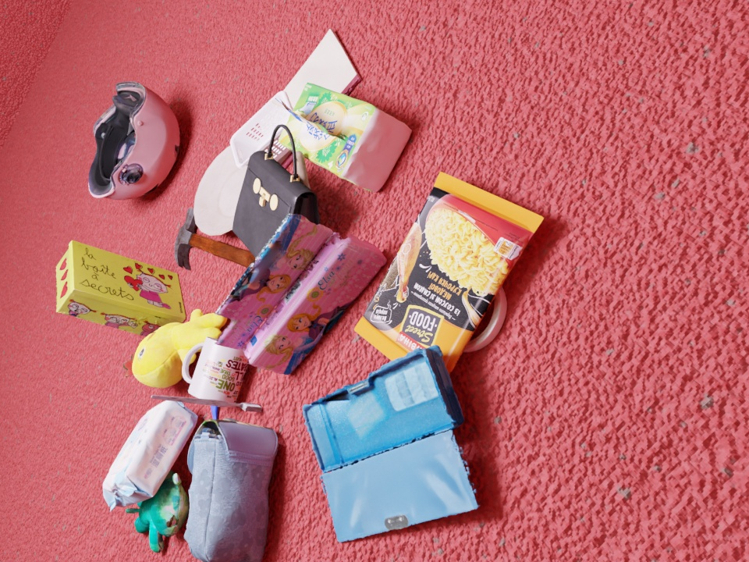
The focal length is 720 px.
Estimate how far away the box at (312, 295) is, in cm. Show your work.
Edges: (349, 236), (252, 365)
Actual size: about 21.2 cm
Apparent size = sqrt((349 - 252)^2 + (365 - 236)^2) = 161 px
Depth = focal length * actual size / apparent size = 720 * 21.2 / 161 = 94.8 cm
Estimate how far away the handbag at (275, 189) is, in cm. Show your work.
Edges: (284, 125), (254, 254)
Actual size: about 19.2 cm
Apparent size = sqrt((284 - 254)^2 + (254 - 125)^2) = 132 px
Depth = focal length * actual size / apparent size = 720 * 19.2 / 132 = 104.7 cm
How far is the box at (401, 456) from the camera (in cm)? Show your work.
Edges: (386, 363), (428, 521)
Actual size: about 18.6 cm
Apparent size = sqrt((428 - 386)^2 + (521 - 363)^2) = 163 px
Depth = focal length * actual size / apparent size = 720 * 18.6 / 163 = 82.2 cm
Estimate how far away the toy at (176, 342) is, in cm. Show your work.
Edges: (209, 313), (145, 385)
Actual size: about 16.3 cm
Apparent size = sqrt((209 - 145)^2 + (385 - 313)^2) = 96 px
Depth = focal length * actual size / apparent size = 720 * 16.3 / 96 = 122.2 cm
